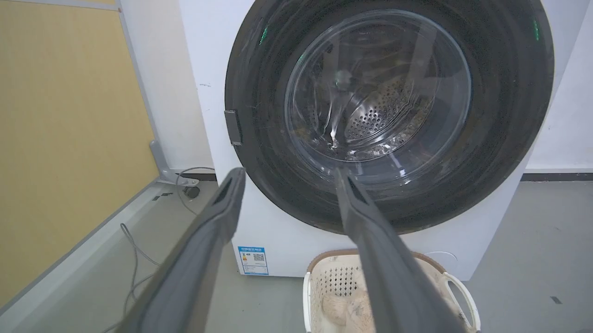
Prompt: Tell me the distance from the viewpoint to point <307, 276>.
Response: Estimated at 461 mm.

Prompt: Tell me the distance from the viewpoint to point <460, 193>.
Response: Estimated at 402 mm.

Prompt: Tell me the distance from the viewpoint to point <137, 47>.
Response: Estimated at 884 mm.

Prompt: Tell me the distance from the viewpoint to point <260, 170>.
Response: Estimated at 431 mm.

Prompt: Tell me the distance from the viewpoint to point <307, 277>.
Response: Estimated at 458 mm.

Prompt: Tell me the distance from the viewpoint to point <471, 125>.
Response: Estimated at 369 mm.

